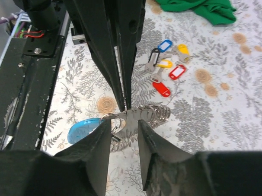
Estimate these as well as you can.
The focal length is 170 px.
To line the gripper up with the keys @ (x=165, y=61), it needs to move 9.5cm to the right.
